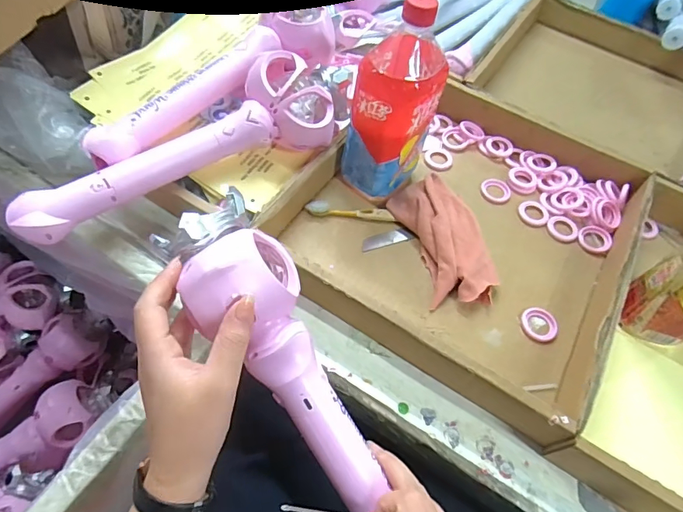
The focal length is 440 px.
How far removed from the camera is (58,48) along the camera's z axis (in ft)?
1.714

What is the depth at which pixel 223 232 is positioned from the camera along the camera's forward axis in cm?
32.3

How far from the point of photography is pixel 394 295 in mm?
475

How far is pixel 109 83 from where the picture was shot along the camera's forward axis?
0.509 meters

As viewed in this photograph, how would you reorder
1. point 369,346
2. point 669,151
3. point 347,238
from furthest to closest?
point 669,151 → point 347,238 → point 369,346

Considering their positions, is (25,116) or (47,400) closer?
(25,116)

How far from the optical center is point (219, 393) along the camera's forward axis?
0.274 m

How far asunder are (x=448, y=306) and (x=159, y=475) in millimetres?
316

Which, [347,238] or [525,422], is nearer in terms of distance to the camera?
[525,422]

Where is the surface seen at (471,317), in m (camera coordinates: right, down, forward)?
(0.138, 0.066, 0.474)

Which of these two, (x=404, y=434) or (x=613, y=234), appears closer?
(x=404, y=434)

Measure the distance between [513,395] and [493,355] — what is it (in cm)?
7.8

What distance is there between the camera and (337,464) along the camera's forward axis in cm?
32.2

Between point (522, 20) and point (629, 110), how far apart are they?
0.219m

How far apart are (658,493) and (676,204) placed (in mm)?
359

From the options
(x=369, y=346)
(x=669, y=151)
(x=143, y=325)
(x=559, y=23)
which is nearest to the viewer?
(x=143, y=325)

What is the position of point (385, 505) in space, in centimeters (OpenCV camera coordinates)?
(3.0, 17.1, 30.3)

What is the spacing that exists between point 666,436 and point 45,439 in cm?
74.1

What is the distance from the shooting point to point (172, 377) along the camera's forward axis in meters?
0.271

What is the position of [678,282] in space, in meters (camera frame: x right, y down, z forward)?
(0.311, 0.025, 0.415)

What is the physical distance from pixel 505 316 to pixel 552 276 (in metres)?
0.089

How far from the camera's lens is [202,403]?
10.64 inches

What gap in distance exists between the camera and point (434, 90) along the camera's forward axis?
0.447m
